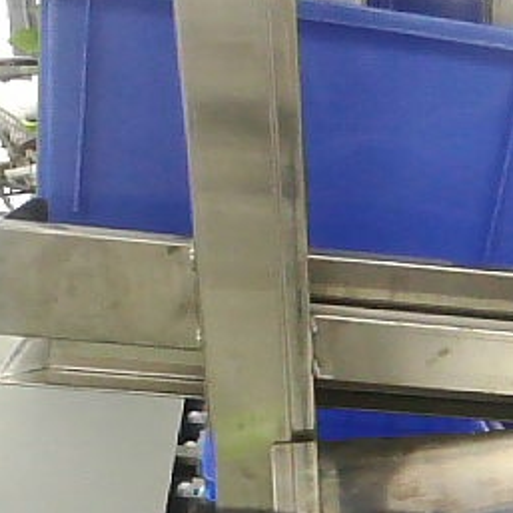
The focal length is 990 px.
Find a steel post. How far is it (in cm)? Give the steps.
Position in the image: (244, 226)
Edges: (194, 241), (306, 234)
Span in the image = √((306 − 194)² + (241 − 234)²) = 112 px
Physical span ≈ 6.0 cm
Distance = focal length × physical span / span in the image = 990 × 6.0 / 112 = 53.0 cm
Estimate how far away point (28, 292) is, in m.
0.583
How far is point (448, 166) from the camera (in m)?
0.664
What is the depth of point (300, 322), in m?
0.547
